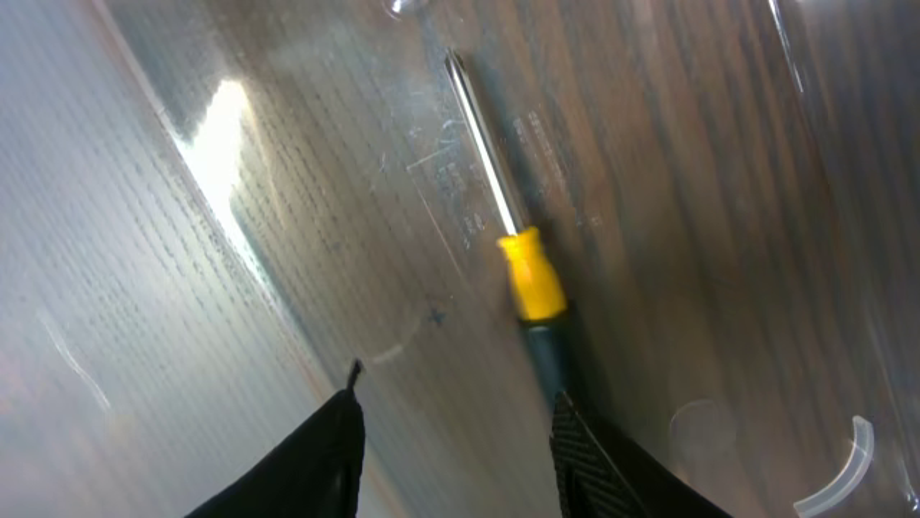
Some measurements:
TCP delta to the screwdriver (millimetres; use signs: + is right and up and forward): 24, 3, 50
